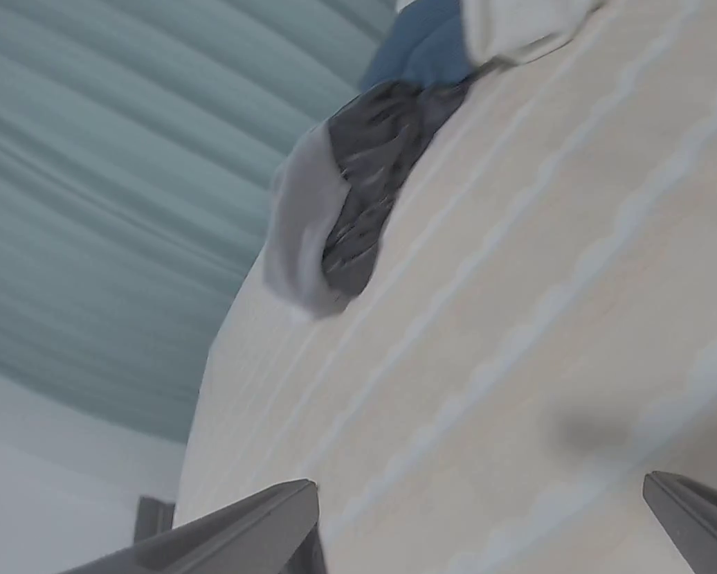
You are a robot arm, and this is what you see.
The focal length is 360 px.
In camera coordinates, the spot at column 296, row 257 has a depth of 37 cm.
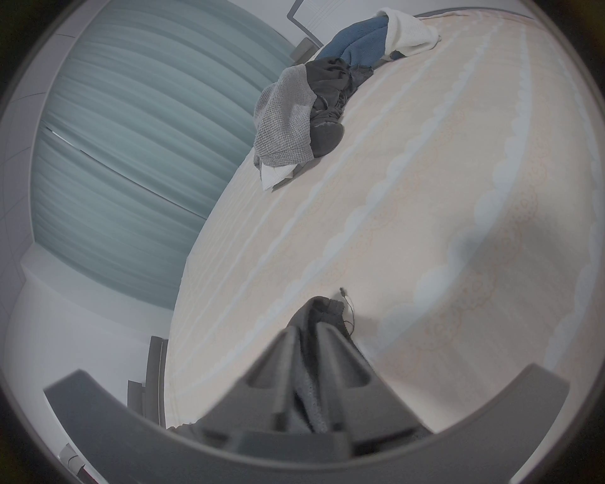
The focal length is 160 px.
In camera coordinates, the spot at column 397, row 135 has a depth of 13 cm.
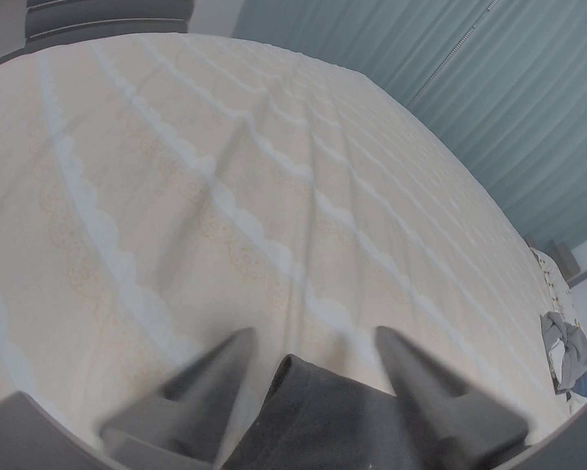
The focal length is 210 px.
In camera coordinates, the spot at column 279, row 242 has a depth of 14 cm.
